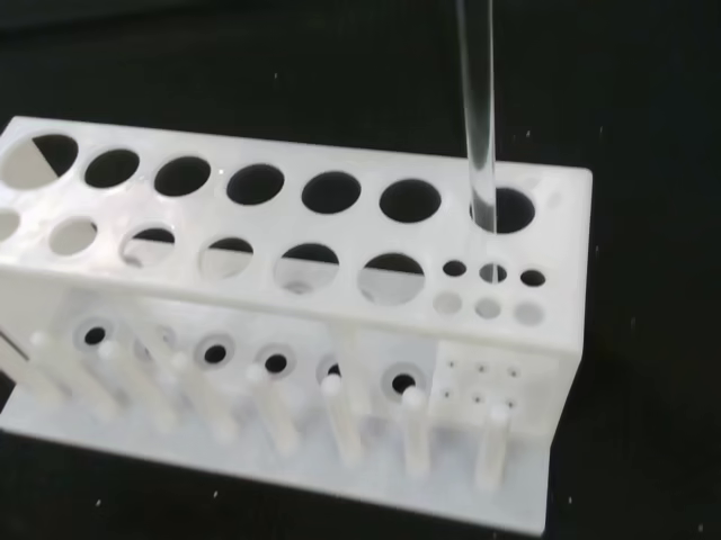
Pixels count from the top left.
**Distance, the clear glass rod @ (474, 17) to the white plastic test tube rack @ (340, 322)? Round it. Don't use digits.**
Ten centimetres

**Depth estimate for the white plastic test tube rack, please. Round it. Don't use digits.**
Twenty-two centimetres

